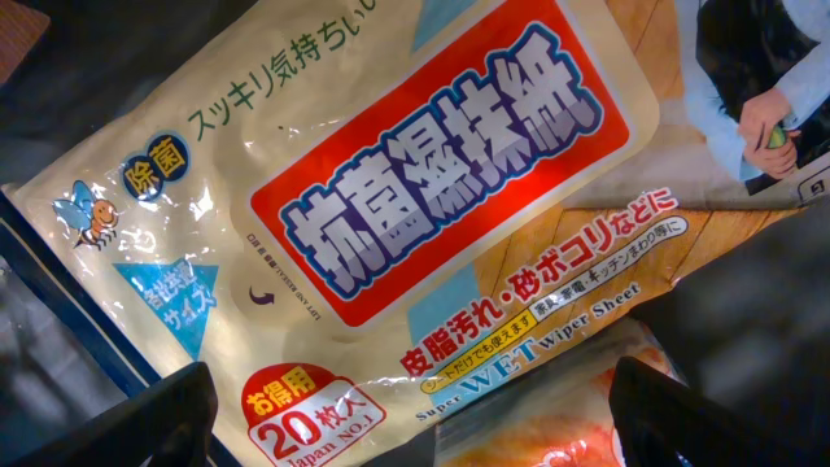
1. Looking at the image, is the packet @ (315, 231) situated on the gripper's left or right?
The answer is left.
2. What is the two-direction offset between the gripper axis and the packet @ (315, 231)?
Move 2.4 cm to the left and 2.7 cm up.
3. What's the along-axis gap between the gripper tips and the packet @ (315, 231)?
Roughly 2.3 cm.
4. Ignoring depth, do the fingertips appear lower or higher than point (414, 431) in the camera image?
The fingertips are higher in the camera image.
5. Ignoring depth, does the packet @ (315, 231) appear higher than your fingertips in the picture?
Yes.
